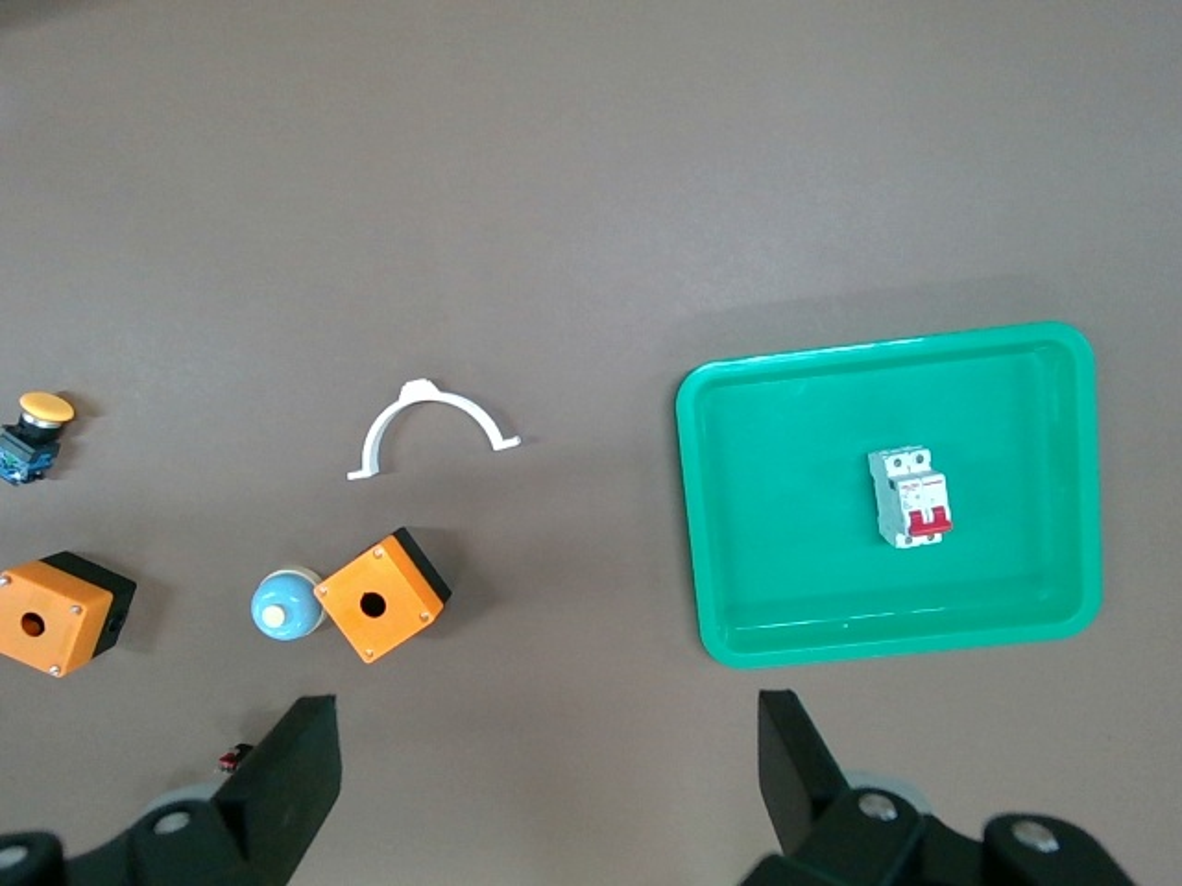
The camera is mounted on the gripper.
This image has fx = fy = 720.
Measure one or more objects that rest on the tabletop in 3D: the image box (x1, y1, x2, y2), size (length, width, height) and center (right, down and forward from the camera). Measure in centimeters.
- white curved plastic part: [347, 378, 521, 480], [14.6, 7.2, 2.0], [-13.9, -1.8, 61.2] cm

